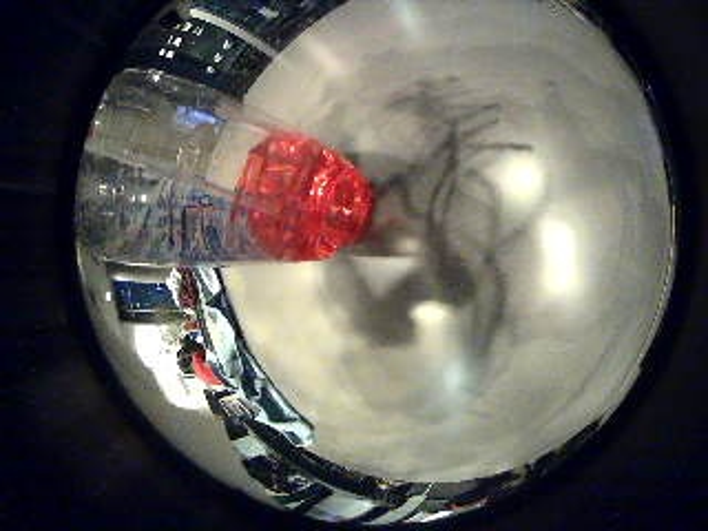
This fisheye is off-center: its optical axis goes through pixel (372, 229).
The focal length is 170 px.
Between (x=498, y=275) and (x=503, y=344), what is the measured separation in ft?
0.136

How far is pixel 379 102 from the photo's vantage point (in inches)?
4.42

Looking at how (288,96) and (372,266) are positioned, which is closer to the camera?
(372,266)

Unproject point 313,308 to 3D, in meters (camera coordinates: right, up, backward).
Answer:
(-0.052, -0.070, -0.120)

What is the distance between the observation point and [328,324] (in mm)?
112

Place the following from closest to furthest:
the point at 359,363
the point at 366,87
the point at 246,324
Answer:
the point at 359,363
the point at 366,87
the point at 246,324

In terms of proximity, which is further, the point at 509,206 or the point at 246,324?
the point at 246,324

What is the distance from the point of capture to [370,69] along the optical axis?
0.398ft

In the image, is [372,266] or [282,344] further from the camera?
[282,344]

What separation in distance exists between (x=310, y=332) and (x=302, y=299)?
30 mm

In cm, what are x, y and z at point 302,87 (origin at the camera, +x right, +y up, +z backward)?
(-9.9, 17.7, -16.9)

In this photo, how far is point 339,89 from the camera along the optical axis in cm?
13.5

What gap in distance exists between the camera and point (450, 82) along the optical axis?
0.292ft

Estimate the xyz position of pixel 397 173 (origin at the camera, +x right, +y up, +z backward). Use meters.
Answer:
(0.012, 0.029, -0.100)

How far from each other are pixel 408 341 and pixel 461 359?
3.4 centimetres

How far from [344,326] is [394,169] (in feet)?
0.372

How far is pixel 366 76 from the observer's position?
4.83 inches

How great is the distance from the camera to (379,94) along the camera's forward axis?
0.371ft

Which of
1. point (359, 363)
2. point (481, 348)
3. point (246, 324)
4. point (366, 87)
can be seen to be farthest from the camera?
point (246, 324)

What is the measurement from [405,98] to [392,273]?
12.0cm

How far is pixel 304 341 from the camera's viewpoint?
12.2 centimetres

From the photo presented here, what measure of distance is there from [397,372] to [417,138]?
153mm

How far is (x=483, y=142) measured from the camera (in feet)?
0.260
